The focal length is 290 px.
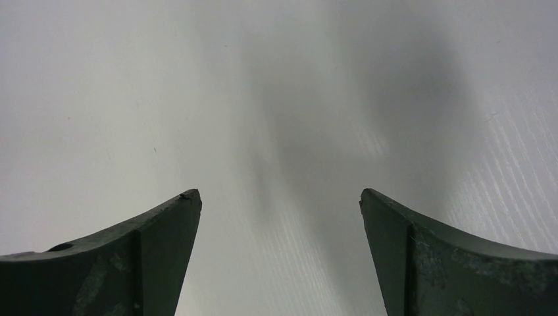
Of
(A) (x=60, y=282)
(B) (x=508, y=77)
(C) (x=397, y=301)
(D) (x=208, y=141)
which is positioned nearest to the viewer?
(A) (x=60, y=282)

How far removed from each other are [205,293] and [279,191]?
0.400 ft

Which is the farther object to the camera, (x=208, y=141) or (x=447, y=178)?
(x=208, y=141)

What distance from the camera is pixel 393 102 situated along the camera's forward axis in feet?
0.616

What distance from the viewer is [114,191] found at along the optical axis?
0.963ft

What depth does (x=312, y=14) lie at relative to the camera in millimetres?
204

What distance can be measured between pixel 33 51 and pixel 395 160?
0.415 m

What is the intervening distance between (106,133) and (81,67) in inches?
3.13

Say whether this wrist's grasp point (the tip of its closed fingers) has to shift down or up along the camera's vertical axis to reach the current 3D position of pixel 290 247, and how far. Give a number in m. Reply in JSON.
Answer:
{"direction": "down", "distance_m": 0.049}

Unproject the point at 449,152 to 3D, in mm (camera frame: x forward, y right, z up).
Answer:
(177, 105, 6)

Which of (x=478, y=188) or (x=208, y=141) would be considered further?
(x=208, y=141)

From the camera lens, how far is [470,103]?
0.171m

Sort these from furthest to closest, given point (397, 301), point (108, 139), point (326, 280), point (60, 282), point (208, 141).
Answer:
point (108, 139), point (208, 141), point (326, 280), point (397, 301), point (60, 282)

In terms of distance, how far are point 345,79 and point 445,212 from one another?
11.0cm

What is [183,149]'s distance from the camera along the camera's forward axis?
0.256 meters

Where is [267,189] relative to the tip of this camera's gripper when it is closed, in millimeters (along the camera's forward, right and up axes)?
(77, -11, -4)

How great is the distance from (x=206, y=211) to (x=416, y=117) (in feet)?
0.596

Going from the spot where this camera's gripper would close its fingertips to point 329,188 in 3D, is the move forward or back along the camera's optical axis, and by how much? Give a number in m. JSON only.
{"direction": "forward", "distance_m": 0.058}

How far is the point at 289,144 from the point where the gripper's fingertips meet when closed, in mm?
75

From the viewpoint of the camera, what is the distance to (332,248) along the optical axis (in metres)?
0.209

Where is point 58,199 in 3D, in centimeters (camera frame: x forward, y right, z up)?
(33.0, -26.2, -4.5)

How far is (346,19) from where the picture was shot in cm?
19.6

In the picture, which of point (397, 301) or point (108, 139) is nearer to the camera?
point (397, 301)

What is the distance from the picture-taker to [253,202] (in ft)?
0.762

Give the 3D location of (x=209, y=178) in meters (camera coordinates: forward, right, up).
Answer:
(0.247, -0.063, -0.015)

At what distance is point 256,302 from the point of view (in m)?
0.237

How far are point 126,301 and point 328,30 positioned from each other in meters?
0.195
